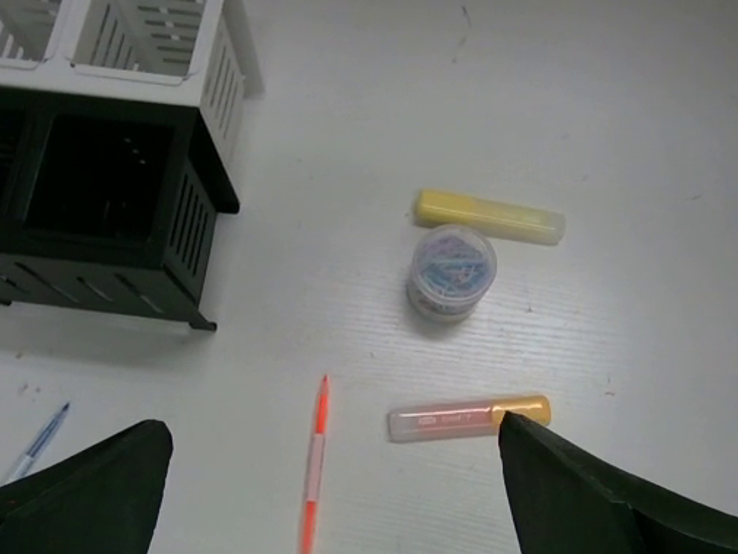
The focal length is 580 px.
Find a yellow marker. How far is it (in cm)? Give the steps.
Pixel: (501, 219)
Endpoints: (417, 204), (562, 231)
Size in pixels = √((562 - 417)² + (231 - 204)²) = 147 px
True size ≈ 11.7 cm
Distance = focal length × true size / size in pixels = 580 × 11.7 / 147 = 46.2 cm
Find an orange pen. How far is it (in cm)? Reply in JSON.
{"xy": [316, 452], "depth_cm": 42.4}
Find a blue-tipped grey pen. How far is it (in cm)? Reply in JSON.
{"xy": [27, 459], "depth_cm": 42.7}
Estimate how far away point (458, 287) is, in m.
0.403
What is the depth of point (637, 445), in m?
0.427
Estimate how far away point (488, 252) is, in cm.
40.6
